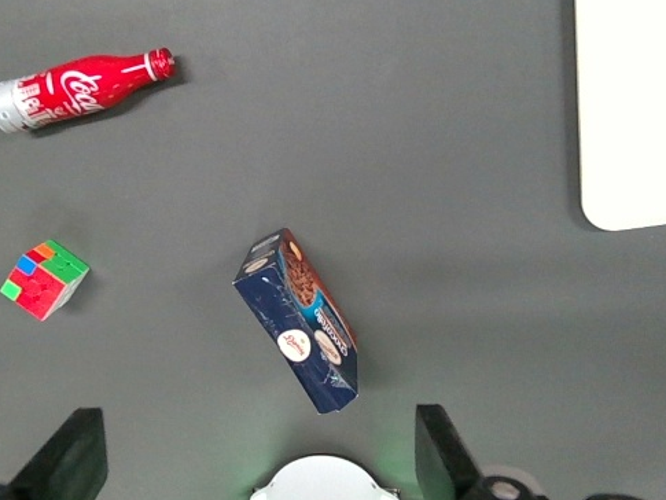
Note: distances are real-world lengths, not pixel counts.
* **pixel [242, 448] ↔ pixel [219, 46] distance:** 488 millimetres
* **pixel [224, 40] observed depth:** 519 millimetres
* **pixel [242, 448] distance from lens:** 684 millimetres
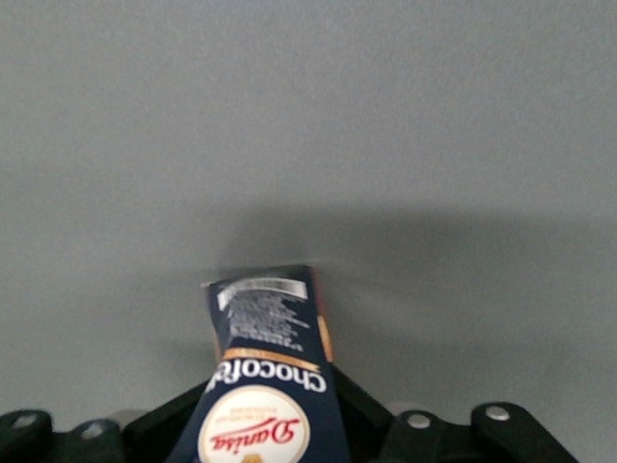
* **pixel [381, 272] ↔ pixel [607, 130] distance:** 94 millimetres
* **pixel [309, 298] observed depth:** 145 millimetres
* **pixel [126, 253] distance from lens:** 185 millimetres
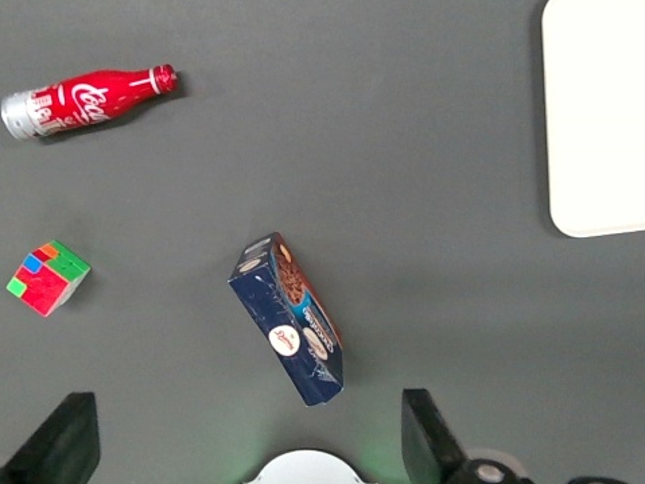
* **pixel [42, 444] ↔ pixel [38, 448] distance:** 2 millimetres
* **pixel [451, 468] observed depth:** 113 millimetres
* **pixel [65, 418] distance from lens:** 130 millimetres
